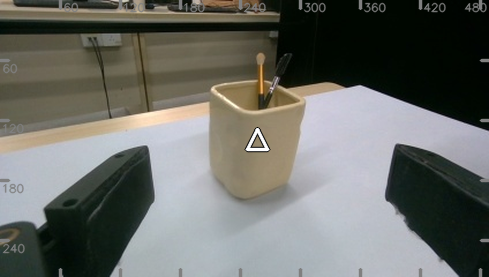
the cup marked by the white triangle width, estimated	10cm
